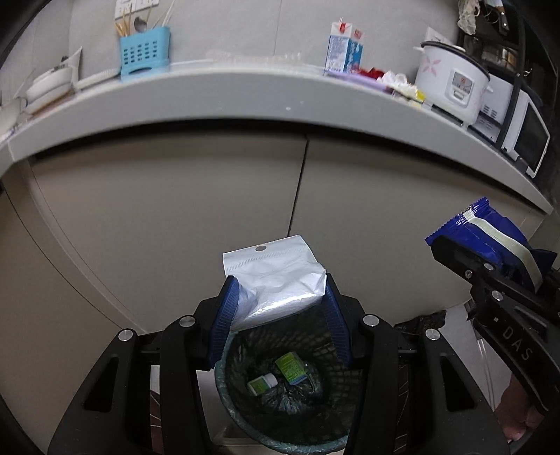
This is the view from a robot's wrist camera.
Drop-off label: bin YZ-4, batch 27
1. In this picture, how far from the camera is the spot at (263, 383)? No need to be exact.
41 centimetres.
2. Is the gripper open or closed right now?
The gripper is open, with its two fingers spread apart.
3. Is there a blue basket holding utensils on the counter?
Yes, a blue basket with utensils in it stands on the counter.
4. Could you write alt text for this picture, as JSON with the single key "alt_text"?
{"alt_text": "Wrist-camera view of a gripper with blue-tipped fingers above a dark lined bin, below a kitchen counter with assorted items on it."}
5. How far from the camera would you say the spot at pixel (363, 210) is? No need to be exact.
26 centimetres.
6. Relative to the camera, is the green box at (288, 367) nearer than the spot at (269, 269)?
No.
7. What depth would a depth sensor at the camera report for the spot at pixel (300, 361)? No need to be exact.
46 centimetres.
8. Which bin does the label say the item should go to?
Bin YZ-4
